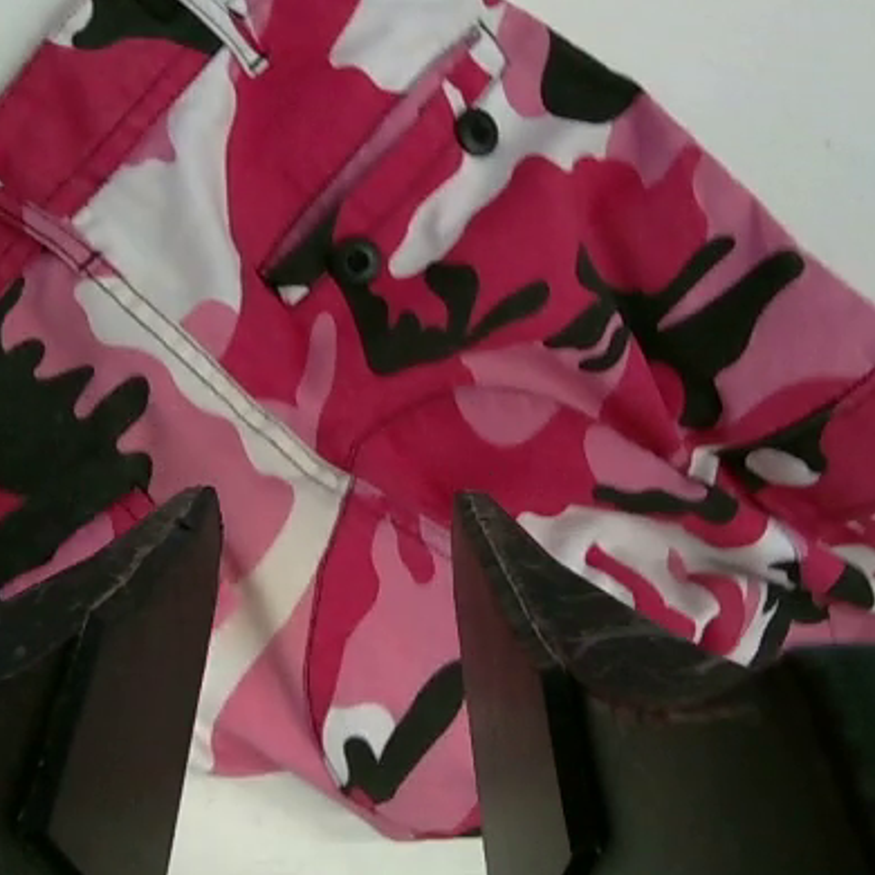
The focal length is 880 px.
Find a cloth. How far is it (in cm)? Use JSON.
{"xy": [308, 236], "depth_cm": 32.3}
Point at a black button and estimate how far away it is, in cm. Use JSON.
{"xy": [479, 133], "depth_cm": 33.3}
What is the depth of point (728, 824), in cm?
4.4
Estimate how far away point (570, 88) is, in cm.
34.3
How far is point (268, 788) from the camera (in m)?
0.351
